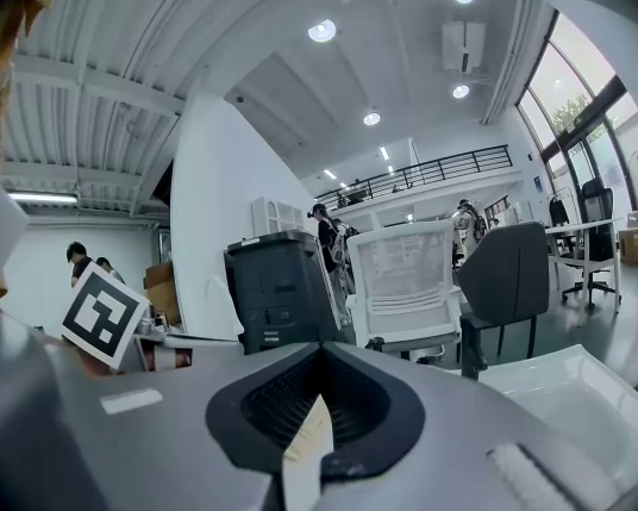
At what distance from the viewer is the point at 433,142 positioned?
4.431m

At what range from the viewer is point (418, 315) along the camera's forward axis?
27.61 inches

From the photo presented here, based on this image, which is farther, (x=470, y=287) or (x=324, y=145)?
(x=324, y=145)

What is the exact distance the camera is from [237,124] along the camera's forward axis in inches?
94.54

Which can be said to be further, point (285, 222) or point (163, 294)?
point (285, 222)

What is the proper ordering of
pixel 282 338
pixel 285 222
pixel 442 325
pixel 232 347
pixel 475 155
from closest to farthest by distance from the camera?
pixel 232 347 < pixel 442 325 < pixel 282 338 < pixel 285 222 < pixel 475 155

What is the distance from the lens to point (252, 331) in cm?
102.2

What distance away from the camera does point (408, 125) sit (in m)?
4.509

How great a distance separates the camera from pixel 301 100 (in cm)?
437.4

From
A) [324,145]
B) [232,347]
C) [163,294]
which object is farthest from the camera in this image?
[324,145]

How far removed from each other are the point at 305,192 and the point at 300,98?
127.38 inches

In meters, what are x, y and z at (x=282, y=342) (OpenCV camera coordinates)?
(-0.210, 0.504, 0.968)

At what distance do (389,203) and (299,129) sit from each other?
4.037 meters

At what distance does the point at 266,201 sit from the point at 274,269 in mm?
1738

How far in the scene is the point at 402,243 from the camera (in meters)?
0.657

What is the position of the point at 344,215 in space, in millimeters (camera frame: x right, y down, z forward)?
(900, -1426, 6162)

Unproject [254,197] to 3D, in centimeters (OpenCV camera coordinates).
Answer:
(-97.8, -87.9, 253.9)

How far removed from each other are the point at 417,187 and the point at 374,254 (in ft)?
17.246

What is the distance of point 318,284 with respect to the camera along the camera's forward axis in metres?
1.128

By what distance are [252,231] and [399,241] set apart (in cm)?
216.2

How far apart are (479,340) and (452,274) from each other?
0.531m

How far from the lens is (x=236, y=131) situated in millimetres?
2376

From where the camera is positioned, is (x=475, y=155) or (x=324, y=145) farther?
(x=324, y=145)
